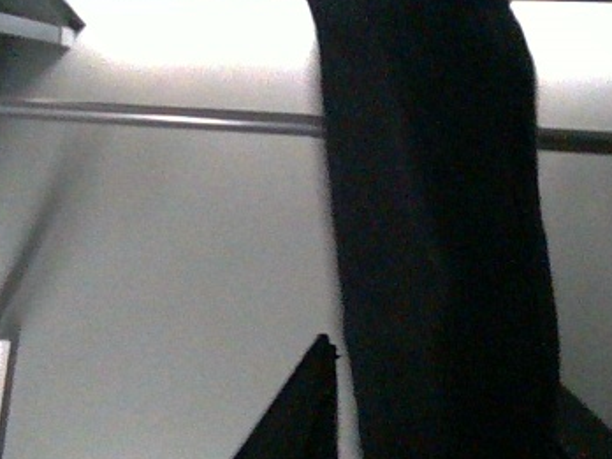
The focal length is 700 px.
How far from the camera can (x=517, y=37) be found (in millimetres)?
80

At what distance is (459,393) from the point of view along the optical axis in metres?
0.074

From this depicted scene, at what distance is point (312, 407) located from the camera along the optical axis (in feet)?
0.257

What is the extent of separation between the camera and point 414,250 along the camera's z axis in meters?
0.075

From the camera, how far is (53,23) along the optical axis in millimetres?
1621

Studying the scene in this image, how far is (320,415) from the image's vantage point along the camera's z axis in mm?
83

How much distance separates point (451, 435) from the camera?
7.4 centimetres

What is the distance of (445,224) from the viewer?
2.94 inches

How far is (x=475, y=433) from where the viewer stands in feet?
0.243
